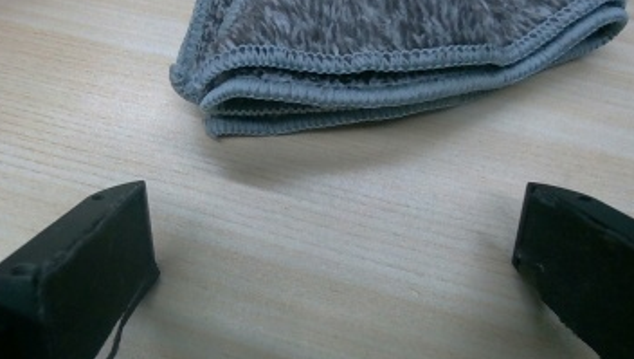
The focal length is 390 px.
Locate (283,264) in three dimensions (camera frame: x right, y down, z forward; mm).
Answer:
(-8, 21, 97)

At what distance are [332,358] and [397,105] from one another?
0.224 ft

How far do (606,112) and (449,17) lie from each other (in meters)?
0.064

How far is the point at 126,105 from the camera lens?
0.382 ft

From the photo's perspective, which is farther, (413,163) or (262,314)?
(413,163)

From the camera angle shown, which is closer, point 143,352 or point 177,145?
point 143,352

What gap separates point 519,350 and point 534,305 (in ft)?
0.038

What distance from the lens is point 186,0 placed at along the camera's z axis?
0.141 m

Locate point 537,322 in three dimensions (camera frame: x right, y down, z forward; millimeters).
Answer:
(52, 34, 95)

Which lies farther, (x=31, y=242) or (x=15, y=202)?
(x=15, y=202)

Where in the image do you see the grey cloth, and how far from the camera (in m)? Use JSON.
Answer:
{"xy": [404, 27], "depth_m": 0.101}

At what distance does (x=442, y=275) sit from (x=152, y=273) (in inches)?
2.77

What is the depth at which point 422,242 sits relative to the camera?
0.102 metres

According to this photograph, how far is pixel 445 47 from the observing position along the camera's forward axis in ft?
0.328

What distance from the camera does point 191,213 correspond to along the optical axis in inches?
4.00

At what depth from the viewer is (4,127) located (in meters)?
0.110

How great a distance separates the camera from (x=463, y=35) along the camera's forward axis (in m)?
0.102

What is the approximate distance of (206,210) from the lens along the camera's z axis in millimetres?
102
